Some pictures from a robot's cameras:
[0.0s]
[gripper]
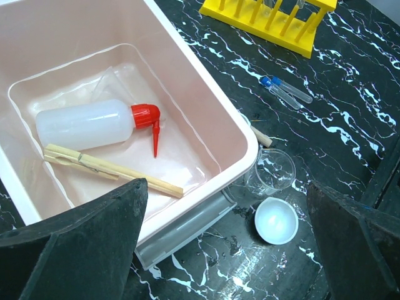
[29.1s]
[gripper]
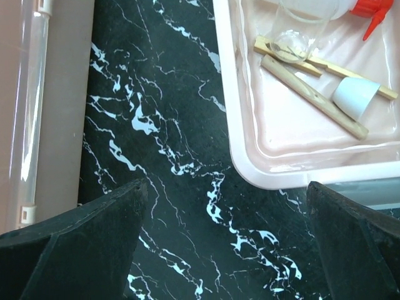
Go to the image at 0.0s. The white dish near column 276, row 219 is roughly 6.5 cm across.
